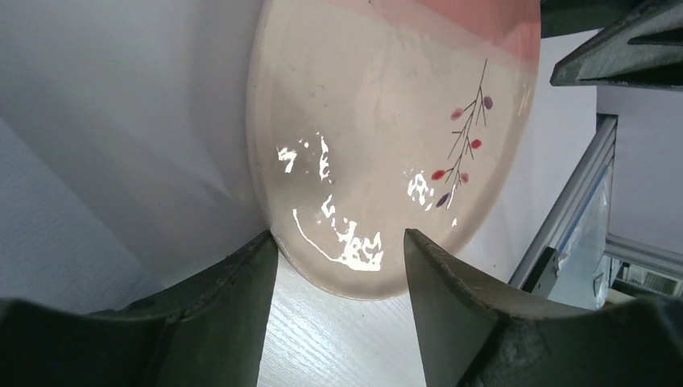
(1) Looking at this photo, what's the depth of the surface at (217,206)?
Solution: 13.1 centimeters, roughly.
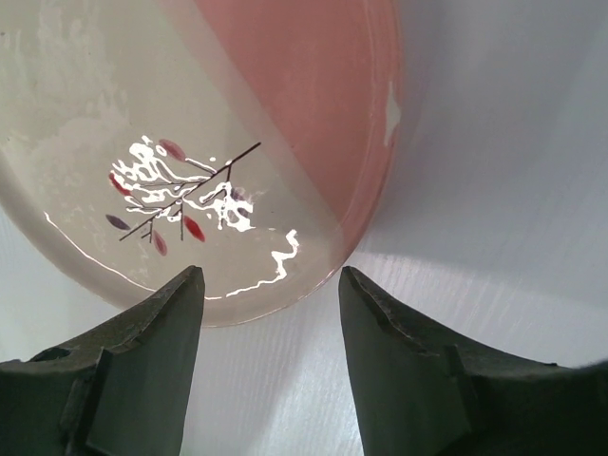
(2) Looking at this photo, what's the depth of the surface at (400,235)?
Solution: 15.3 centimeters, roughly.
